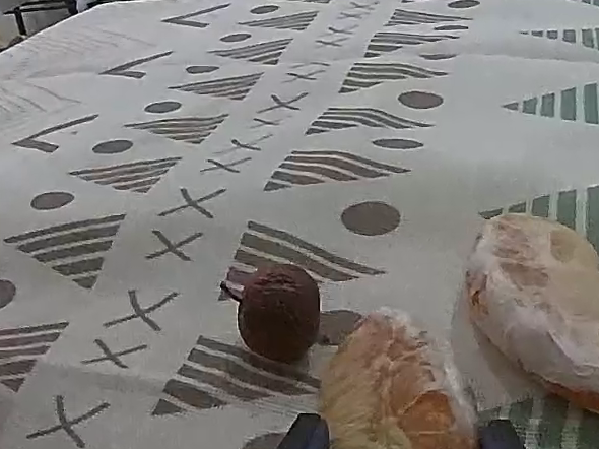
Question: Which direction, left or right as seen by the camera, moves the peeled citrus segment horizontally farther from the dark red fruit at 278,312?
Answer: right

Question: Counting objects from the left edge of the photo, would the peeled citrus segment be counted before the dark red fruit at 278,312?
Answer: no

